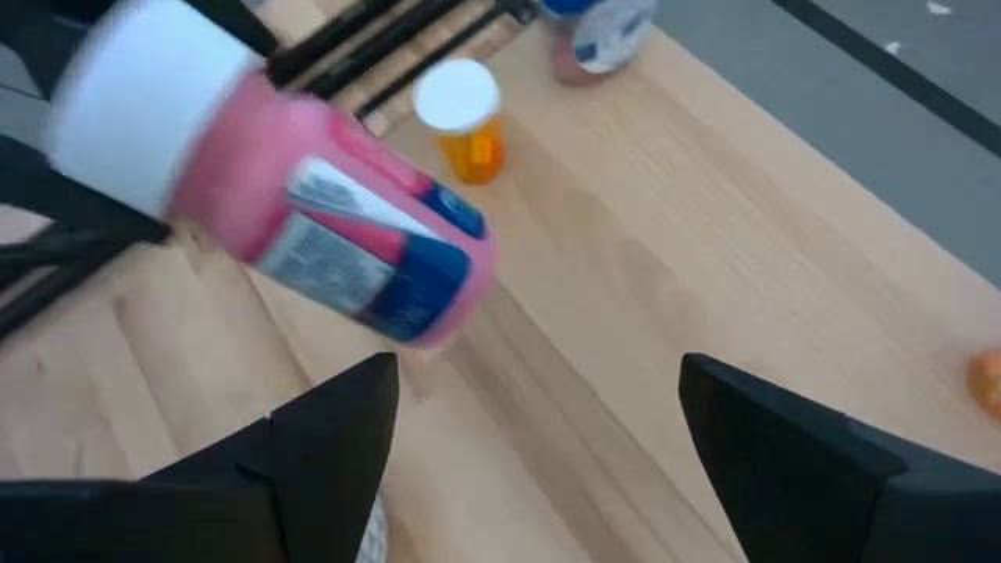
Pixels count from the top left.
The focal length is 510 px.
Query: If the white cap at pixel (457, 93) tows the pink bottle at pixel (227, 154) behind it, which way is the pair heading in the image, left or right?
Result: right
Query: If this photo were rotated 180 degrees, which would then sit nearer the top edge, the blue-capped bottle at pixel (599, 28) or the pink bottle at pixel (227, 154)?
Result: the pink bottle
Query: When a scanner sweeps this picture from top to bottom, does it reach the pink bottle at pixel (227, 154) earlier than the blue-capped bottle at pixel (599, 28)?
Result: no
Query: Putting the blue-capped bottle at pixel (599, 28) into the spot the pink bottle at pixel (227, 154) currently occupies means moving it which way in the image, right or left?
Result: left
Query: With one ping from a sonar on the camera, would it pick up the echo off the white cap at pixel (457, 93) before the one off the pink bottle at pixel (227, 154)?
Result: no
